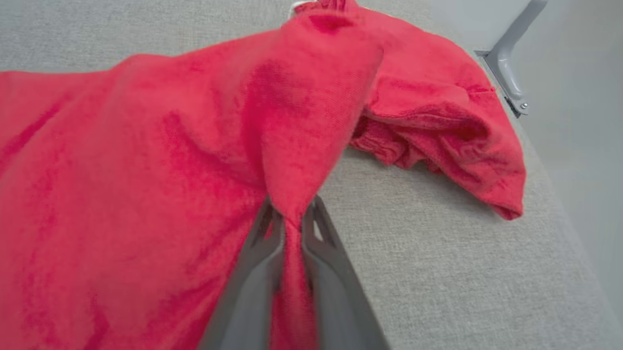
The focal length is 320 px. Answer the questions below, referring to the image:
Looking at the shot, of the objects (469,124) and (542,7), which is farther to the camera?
(542,7)

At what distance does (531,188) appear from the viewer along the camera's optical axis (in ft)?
0.826

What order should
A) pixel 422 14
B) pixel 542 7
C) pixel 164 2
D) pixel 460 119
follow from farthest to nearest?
1. pixel 542 7
2. pixel 422 14
3. pixel 164 2
4. pixel 460 119

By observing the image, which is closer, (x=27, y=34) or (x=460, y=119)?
(x=460, y=119)

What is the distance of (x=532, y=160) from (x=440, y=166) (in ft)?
0.397

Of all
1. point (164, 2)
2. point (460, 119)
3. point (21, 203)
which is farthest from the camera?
point (164, 2)

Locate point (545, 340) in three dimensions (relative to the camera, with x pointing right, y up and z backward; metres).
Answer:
(0.136, -0.096, -0.192)

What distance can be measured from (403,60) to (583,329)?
7.85 inches

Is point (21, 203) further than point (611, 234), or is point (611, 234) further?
point (611, 234)

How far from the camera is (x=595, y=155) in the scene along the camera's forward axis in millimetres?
977

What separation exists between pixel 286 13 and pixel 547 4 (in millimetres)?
759

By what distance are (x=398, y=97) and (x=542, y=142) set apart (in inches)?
38.94

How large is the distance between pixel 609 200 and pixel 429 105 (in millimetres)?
1040

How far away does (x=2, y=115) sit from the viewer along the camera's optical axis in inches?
5.02

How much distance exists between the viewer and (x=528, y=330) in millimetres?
192

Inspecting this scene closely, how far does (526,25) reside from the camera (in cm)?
77.7

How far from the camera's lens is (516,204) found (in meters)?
0.207

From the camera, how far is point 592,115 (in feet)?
3.411

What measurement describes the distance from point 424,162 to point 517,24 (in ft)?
2.529

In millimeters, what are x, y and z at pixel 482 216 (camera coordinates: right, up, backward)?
(114, -28, -223)

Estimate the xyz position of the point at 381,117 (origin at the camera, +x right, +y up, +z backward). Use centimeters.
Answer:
(3.7, 3.1, -17.4)

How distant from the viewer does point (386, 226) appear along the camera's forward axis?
19.7 centimetres

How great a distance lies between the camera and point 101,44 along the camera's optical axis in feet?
0.679
